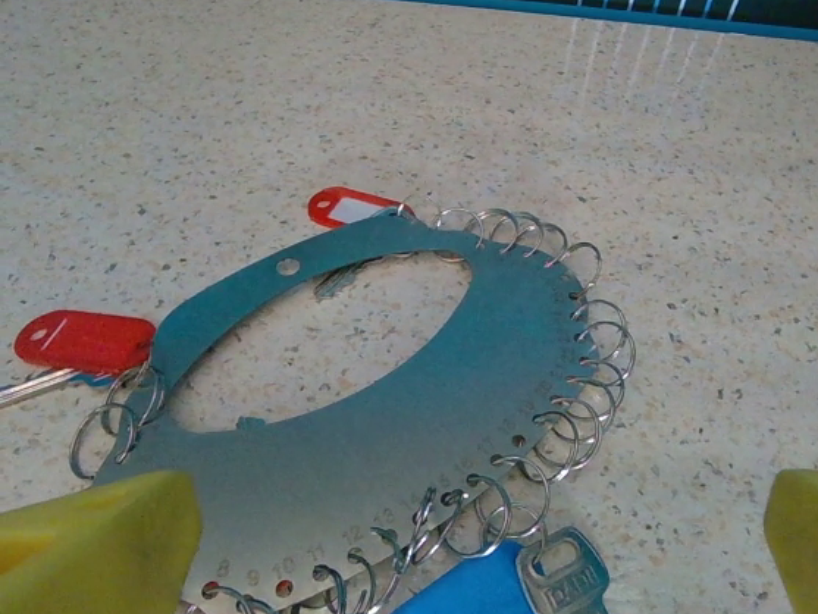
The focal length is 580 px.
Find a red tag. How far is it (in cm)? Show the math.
Location: (81, 340)
Edge pixels: (17, 334), (149, 351)
Span in the image = √((149 - 17)² + (351 - 334)²) = 133 px
Physical span ≈ 4.7 cm
Distance = focal length × physical span / span in the image = 580 × 4.7 / 133 = 20.5 cm
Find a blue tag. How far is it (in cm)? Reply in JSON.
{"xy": [463, 601], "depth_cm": 15.1}
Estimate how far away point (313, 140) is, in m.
0.278
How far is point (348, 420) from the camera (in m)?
0.183
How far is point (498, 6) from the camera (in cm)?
39.8
